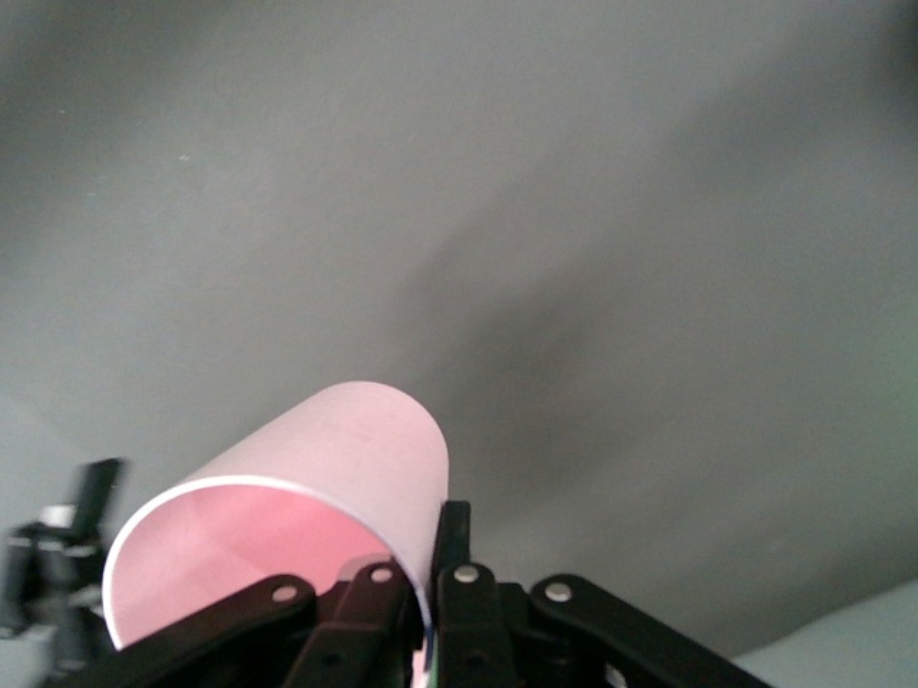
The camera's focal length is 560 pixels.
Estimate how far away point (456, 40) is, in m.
0.443
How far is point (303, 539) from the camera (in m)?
0.183
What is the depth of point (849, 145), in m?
0.466
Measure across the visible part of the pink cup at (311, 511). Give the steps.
Actual span ~ 7.2 cm
Endpoints: (128, 520), (439, 506)
Span in pixels = sqrt((439 - 128)**2 + (520 - 506)**2) = 311 px
